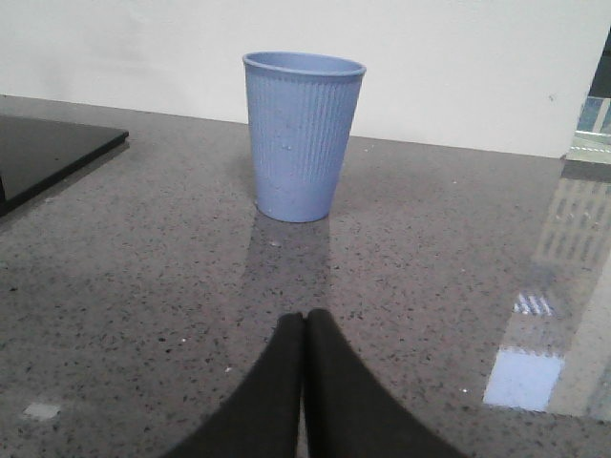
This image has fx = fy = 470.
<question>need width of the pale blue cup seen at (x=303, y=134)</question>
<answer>Roughly 6.6 centimetres.</answer>
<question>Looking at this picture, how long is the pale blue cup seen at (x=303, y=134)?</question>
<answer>Roughly 12.6 centimetres.</answer>
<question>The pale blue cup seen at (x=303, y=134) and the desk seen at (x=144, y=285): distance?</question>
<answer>Roughly 13.0 centimetres.</answer>
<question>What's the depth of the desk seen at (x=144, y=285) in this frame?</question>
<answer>Roughly 25.2 centimetres.</answer>
